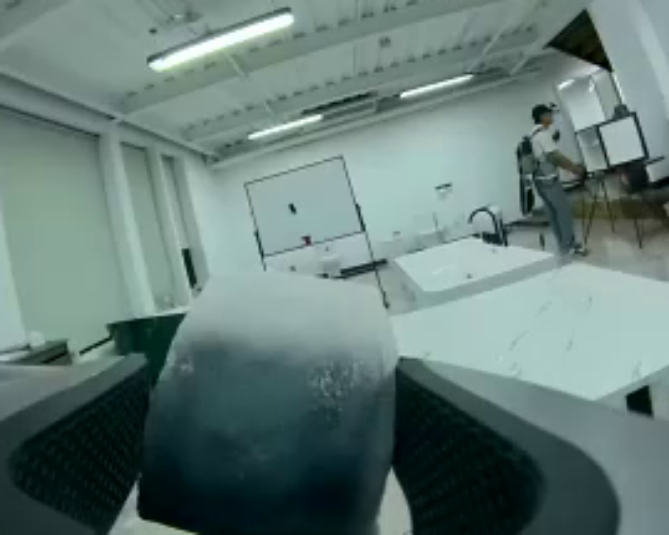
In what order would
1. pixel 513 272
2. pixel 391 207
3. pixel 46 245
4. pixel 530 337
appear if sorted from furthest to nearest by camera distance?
pixel 391 207 → pixel 46 245 → pixel 513 272 → pixel 530 337

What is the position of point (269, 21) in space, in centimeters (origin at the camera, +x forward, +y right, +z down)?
(224.4, -42.5, -172.4)

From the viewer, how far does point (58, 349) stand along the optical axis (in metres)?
1.887

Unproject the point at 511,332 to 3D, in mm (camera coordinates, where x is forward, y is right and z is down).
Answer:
(873, 410, 159)

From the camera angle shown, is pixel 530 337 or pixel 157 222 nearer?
pixel 530 337

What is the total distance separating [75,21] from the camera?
1.905 m

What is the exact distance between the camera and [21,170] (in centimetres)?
238.5

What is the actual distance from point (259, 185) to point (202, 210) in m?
1.342

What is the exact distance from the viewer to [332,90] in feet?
15.325

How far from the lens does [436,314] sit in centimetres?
115.2

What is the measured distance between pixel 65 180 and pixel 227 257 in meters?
2.668

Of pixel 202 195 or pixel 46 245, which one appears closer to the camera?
pixel 46 245

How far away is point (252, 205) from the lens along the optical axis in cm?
426.4

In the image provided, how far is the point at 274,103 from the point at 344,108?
0.957 metres

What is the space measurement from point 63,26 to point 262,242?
118.96 inches

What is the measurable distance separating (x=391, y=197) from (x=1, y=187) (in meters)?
4.582

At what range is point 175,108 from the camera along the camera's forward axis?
405.4 centimetres

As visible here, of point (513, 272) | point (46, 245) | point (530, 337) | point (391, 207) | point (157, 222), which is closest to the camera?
point (530, 337)

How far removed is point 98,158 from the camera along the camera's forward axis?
3.504 metres

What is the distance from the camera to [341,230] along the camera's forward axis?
168.36 inches

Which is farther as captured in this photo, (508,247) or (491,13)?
(491,13)

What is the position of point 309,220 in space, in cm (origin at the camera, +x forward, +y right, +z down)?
(427.3, -28.0, -53.4)

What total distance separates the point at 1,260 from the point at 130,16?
2.022 metres
